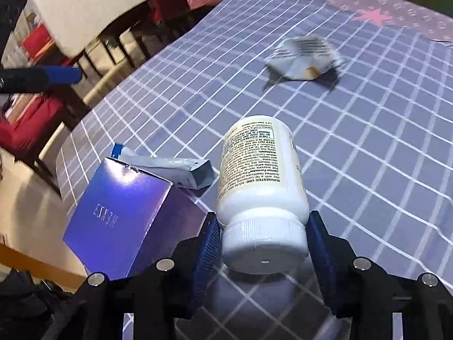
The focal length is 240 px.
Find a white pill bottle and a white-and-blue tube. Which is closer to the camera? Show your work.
White pill bottle: at (262, 174), depth ≈ 11.2 cm
White-and-blue tube: at (169, 166), depth ≈ 16.9 cm
Depths: 11.2 < 16.9
Answer: white pill bottle
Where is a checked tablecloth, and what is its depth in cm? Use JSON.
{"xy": [416, 158], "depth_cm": 15.7}
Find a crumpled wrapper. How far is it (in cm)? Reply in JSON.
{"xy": [306, 58], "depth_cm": 21.5}
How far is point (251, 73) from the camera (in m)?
0.252
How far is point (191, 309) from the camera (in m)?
0.065
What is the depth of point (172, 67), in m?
0.303
